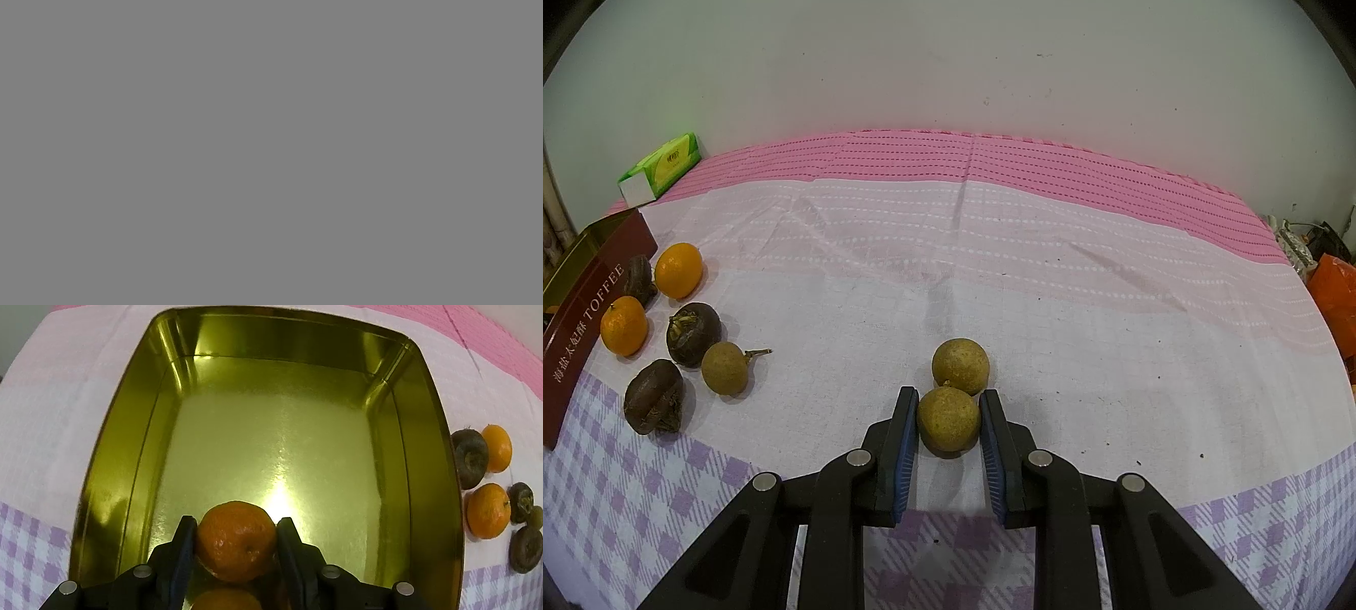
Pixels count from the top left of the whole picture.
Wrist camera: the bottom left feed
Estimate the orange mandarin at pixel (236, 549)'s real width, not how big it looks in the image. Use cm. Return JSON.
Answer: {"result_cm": 3.4}
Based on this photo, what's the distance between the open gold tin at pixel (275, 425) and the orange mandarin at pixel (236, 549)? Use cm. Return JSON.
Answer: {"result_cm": 8.5}
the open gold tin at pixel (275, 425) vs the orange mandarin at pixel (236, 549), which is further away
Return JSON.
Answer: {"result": "open gold tin"}
